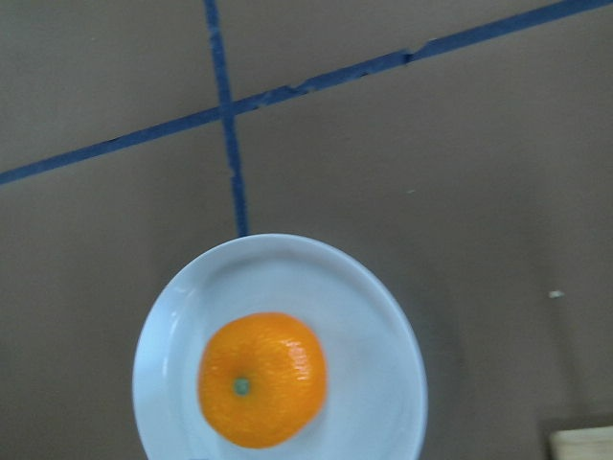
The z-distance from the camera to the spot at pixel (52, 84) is 36.0 cm.
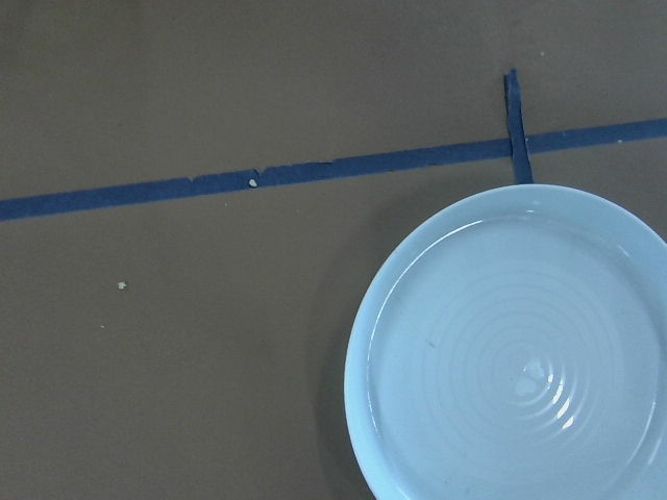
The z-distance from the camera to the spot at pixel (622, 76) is 26.0 cm.
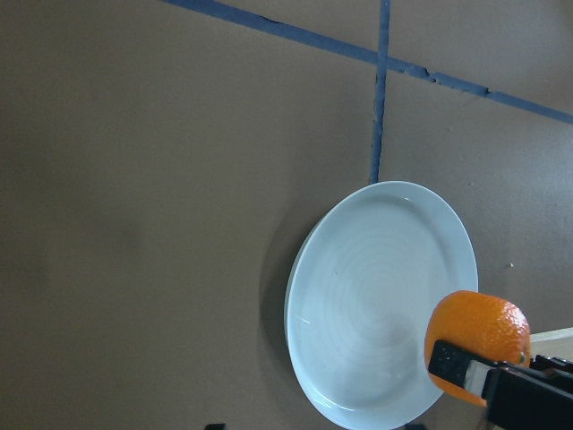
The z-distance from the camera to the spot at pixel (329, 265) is 30.7 cm.
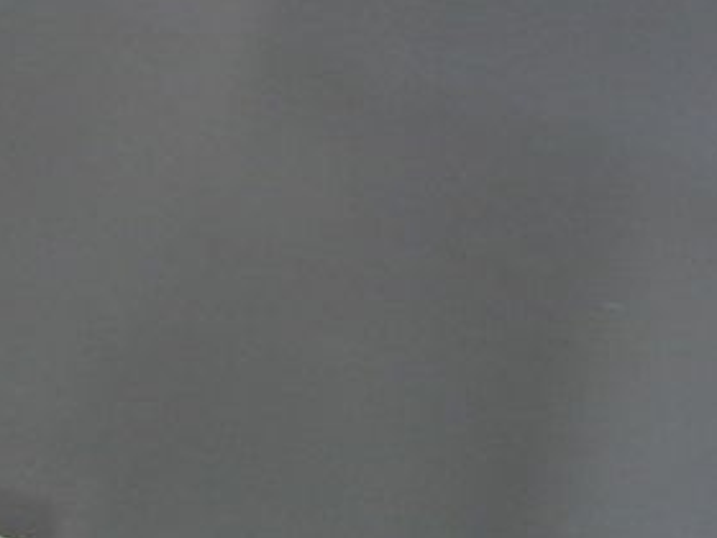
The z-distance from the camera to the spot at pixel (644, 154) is 31.1 cm.
